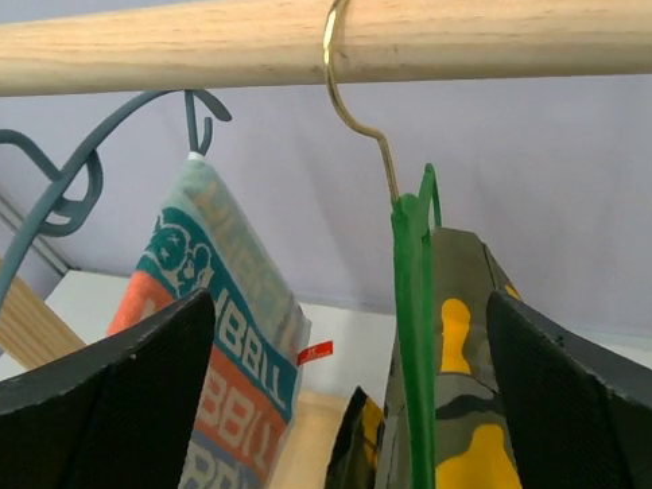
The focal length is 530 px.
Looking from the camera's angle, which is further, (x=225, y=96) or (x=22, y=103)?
(x=22, y=103)

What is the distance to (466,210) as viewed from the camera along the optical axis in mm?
570

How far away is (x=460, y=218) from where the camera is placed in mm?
583

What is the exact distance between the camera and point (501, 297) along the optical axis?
0.13m

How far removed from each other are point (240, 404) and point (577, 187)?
0.37 meters

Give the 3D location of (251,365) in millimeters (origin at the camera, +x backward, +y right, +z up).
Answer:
(-459, -64, -104)

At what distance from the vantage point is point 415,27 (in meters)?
0.14

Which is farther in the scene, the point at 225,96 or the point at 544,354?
the point at 225,96

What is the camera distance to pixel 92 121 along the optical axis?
2.313ft

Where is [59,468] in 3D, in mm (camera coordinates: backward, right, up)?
(-76, -37, -31)

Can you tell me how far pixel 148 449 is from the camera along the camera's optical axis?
10.7 centimetres

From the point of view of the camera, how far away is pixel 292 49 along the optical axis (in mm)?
157

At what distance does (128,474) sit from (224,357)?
0.33m

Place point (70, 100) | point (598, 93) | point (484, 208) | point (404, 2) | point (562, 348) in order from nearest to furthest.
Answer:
point (562, 348), point (404, 2), point (598, 93), point (484, 208), point (70, 100)

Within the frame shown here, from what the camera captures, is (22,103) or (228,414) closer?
(228,414)

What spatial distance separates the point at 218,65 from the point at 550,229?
0.47 meters

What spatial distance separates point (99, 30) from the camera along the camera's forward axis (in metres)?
0.19

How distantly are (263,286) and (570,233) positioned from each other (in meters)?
0.33

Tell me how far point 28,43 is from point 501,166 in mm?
417

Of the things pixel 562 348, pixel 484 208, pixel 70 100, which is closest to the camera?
pixel 562 348

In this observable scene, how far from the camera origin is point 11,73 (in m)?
0.21

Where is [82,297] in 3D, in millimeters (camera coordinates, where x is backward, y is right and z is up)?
(-995, -446, -96)

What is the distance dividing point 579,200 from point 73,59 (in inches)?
18.24
